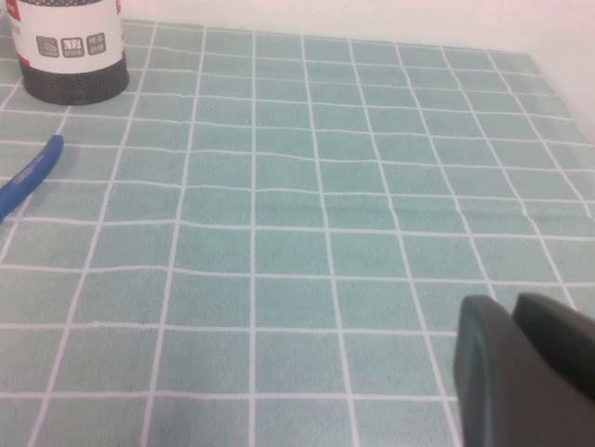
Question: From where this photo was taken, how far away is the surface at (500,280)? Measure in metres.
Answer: 0.336 m

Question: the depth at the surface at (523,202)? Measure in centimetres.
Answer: 39.8 cm

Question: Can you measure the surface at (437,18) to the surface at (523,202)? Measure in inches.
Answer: 9.6 in

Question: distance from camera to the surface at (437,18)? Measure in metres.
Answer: 0.552 m

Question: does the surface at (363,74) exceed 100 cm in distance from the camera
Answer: no

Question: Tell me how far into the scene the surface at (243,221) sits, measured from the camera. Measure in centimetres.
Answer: 35.0 cm

